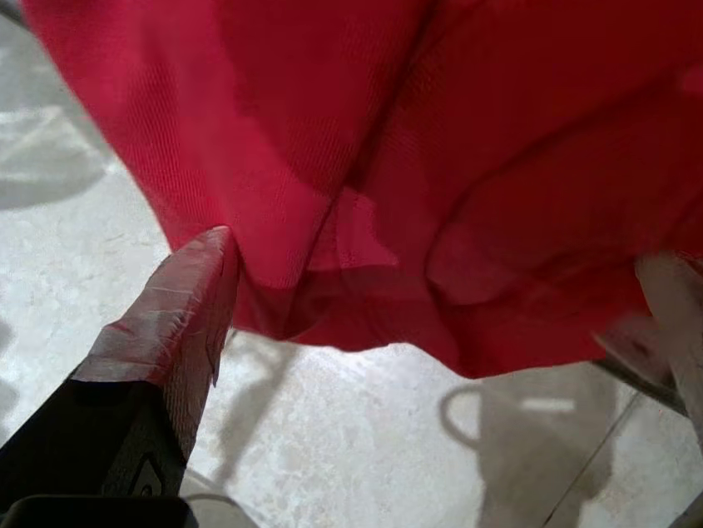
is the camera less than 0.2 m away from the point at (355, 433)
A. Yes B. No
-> B
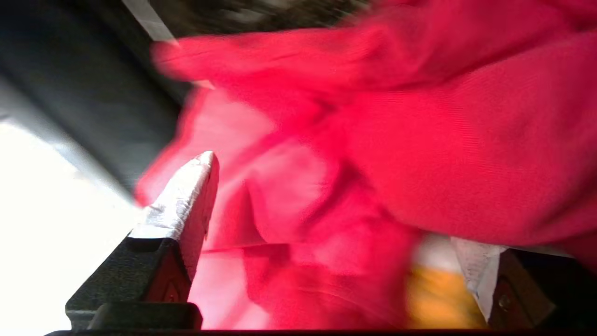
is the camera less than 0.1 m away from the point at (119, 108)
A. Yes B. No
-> B
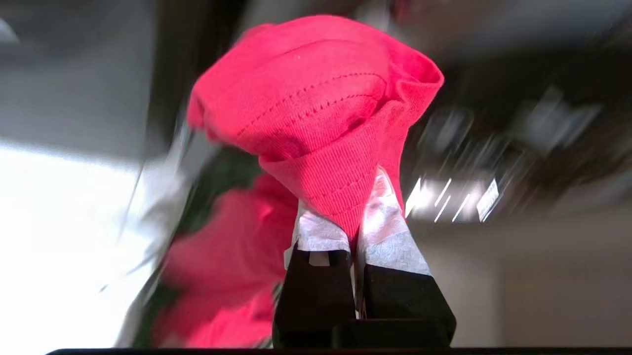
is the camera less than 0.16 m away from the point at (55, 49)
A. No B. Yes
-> A
